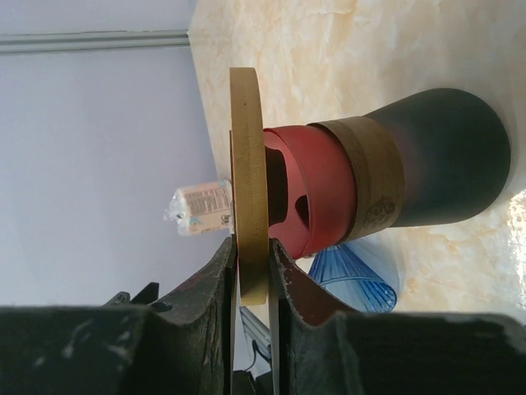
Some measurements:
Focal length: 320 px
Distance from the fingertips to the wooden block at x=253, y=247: 2.8 centimetres.
